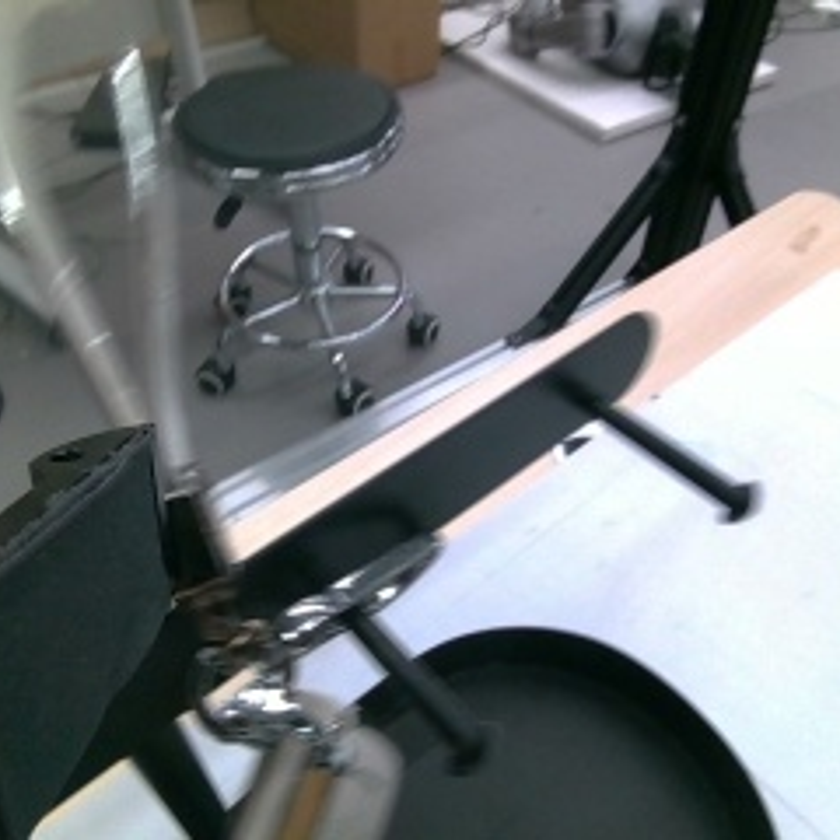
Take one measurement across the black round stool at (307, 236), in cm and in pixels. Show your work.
True size ≈ 44.7 cm
Opposite edges: (291, 69), (318, 348)
Size in the image = √((318 - 291)² + (348 - 69)²) = 280 px
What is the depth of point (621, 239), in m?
1.331
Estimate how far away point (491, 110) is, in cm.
204.7
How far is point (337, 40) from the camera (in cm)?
206.3
